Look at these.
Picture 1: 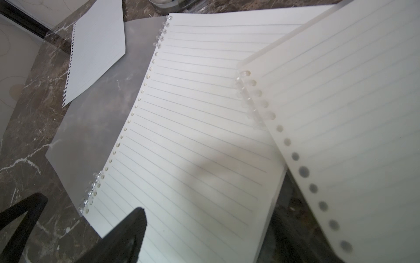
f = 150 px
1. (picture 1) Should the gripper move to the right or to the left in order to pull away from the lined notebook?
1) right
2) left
2) left
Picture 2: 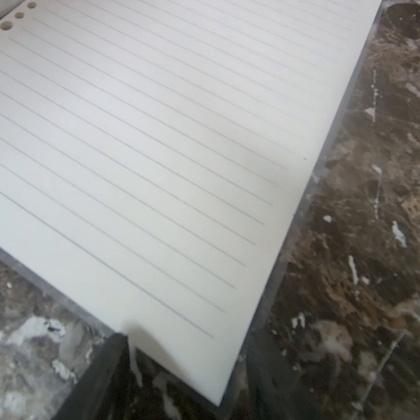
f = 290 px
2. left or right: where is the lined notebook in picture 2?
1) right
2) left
2) left
